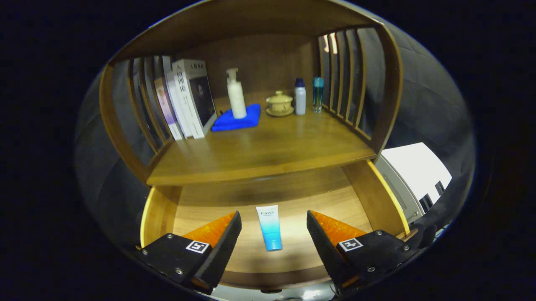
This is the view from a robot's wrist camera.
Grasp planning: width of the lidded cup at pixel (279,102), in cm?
Around 7.3 cm, I'd say.
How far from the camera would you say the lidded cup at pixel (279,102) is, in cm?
Somewhere near 37.1 cm.
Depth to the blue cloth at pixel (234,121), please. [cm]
The camera is 37.2 cm from the blue cloth at pixel (234,121).
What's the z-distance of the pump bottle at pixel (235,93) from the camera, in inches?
Approximately 13.6 in.
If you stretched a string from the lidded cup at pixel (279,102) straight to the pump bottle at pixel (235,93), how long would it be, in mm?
They're about 131 mm apart.
